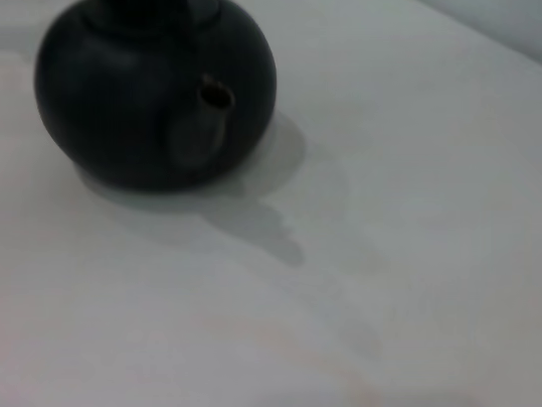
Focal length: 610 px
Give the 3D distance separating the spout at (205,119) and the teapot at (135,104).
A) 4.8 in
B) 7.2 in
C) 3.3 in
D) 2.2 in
D
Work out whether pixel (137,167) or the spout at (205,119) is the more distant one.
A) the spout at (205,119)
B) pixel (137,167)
B
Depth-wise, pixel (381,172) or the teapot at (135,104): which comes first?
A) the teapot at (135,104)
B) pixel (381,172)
A
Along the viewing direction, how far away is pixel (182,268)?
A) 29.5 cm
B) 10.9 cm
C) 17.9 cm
A
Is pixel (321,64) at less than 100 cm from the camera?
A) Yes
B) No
A
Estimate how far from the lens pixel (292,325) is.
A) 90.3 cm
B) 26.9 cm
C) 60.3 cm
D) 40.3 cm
B
